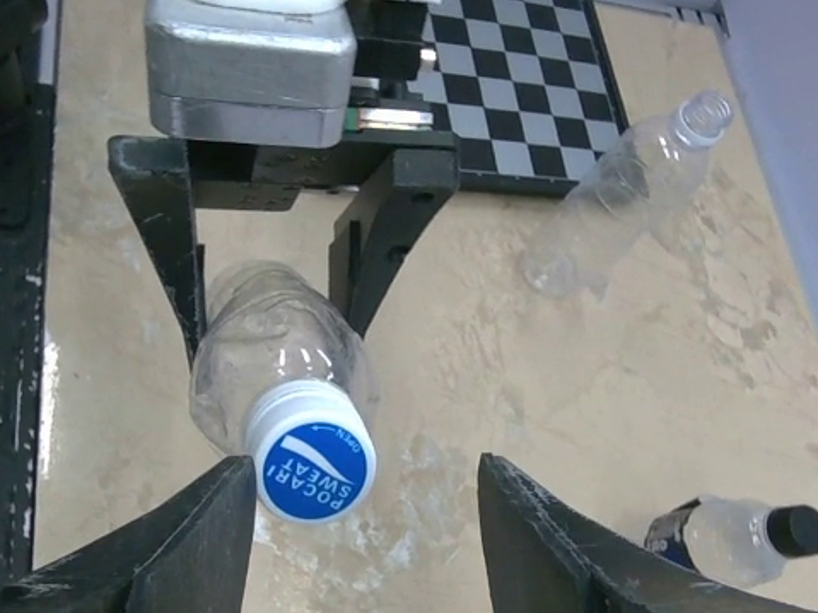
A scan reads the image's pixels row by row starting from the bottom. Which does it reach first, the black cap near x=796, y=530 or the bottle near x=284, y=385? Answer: the black cap
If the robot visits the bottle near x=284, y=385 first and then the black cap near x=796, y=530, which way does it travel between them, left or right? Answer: right
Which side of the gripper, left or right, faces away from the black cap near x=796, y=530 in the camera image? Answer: left
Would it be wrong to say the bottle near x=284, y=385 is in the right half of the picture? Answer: yes
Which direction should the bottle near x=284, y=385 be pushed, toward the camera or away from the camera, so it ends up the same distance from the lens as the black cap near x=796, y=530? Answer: away from the camera
